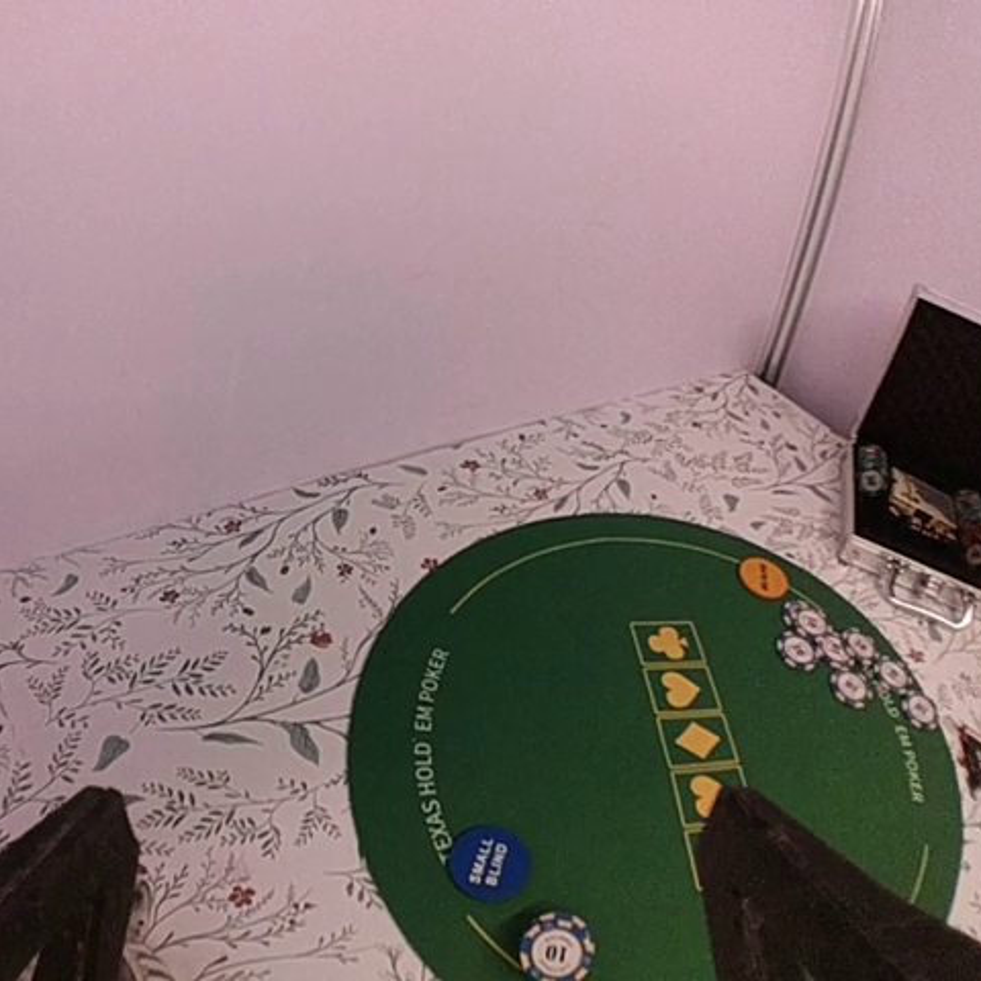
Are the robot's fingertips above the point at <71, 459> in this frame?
No

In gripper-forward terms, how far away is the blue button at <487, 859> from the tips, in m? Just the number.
0.175

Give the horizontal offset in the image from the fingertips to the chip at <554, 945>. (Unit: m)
right by 0.074

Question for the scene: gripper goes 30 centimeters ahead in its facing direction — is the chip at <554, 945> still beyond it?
No

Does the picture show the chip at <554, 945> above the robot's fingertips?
No

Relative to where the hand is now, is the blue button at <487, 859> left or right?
right

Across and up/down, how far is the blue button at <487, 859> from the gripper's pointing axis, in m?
right by 0.042 / down by 0.273

